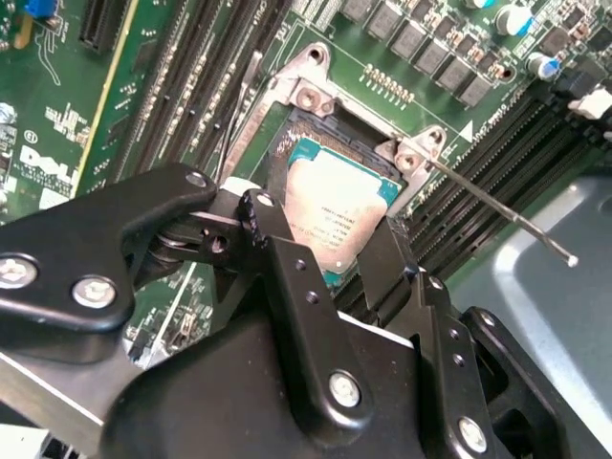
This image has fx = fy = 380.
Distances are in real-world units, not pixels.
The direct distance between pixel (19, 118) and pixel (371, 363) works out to 0.16 m.
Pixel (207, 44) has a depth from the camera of 0.13 m.
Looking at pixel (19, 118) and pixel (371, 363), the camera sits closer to pixel (371, 363).
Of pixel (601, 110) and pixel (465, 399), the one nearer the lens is pixel (465, 399).
